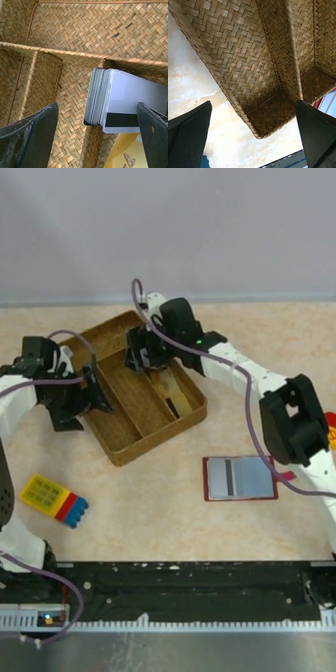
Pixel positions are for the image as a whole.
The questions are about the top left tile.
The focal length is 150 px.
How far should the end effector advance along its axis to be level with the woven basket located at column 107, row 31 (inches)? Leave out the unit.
4.9

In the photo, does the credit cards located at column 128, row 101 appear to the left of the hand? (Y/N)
N.

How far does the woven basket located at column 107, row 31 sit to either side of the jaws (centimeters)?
1.3 to the right

